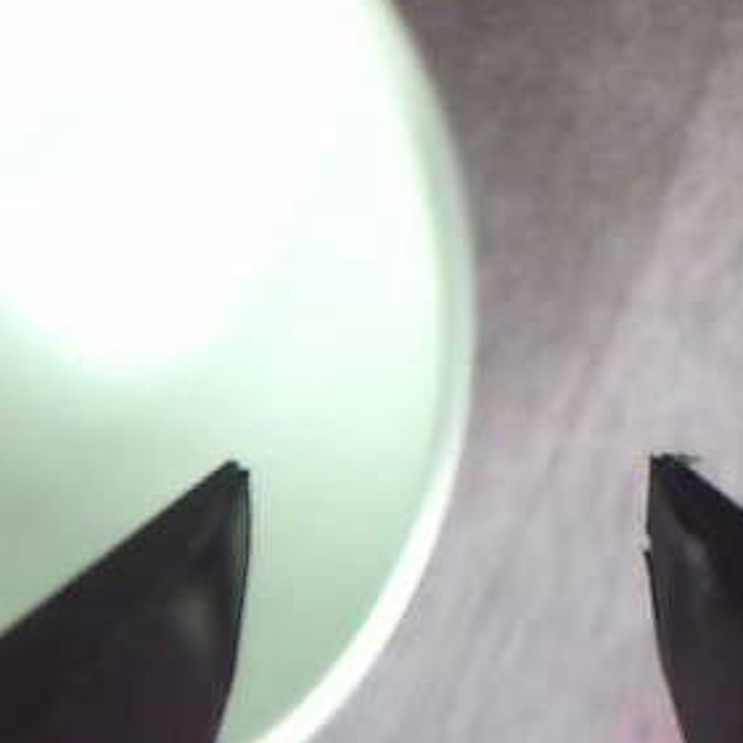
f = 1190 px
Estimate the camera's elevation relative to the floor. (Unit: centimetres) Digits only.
17.7
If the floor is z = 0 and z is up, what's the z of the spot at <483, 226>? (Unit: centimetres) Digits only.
0.0
